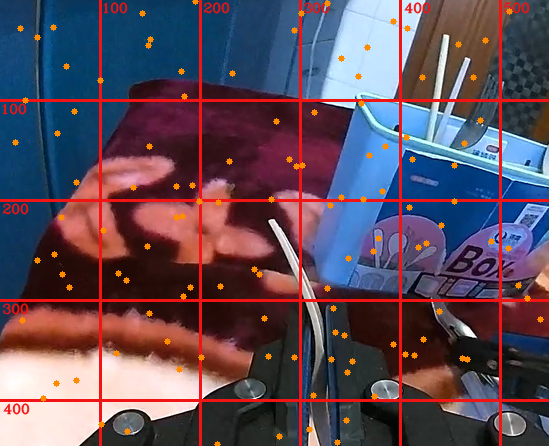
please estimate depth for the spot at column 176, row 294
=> approximately 8.7 inches
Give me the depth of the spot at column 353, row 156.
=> approximately 8.8 inches
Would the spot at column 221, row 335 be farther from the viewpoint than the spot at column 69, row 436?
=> yep
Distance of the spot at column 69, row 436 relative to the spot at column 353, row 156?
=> approximately 8.3 inches
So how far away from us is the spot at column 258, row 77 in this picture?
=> approximately 39.8 inches
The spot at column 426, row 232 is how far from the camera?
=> approximately 8.4 inches
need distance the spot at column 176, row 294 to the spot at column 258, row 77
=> approximately 35.4 inches
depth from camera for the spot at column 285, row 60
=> approximately 43.5 inches
